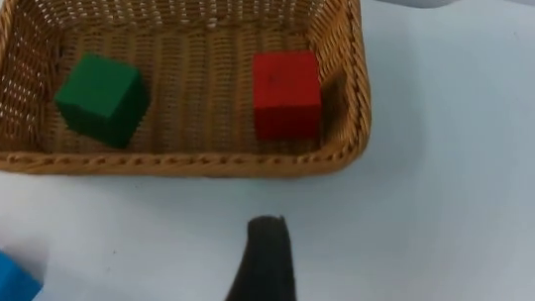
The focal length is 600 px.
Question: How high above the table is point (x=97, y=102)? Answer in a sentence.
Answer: Its height is 6.3cm.

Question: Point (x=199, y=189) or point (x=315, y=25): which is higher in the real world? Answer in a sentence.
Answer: Point (x=315, y=25) is higher.

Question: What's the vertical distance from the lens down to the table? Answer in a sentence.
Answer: The camera is at 44.0cm.

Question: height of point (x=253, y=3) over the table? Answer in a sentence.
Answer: Its height is 3.6cm.

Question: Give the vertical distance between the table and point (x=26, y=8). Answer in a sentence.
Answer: It's 5.4cm up.

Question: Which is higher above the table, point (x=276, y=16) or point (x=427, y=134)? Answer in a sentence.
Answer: Point (x=276, y=16) is higher.

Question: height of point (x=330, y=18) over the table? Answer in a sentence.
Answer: It's 4.2cm up.

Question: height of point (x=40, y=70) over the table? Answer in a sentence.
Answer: It's 2.0cm up.

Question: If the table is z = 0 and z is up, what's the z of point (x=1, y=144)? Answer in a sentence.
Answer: It's 4.1cm up.

